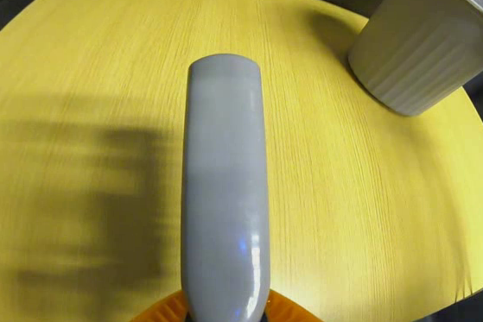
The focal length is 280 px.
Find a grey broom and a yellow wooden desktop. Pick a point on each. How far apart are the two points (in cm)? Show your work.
Grey broom: at (225, 193), depth ≈ 11.1 cm
Yellow wooden desktop: at (23, 109), depth ≈ 23.1 cm
Gap in the image plane ≈ 23.2 cm
Depth gap = 23.1 − 11.1 = 12.0 cm
Distance = √(gap in the image plane² + depth gap²) = √(23.2² + 12.0²) = 26.1 cm
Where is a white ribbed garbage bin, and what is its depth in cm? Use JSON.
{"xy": [420, 52], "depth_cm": 26.3}
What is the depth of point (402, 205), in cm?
29.6
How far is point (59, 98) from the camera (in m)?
0.247
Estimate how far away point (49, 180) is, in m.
0.210
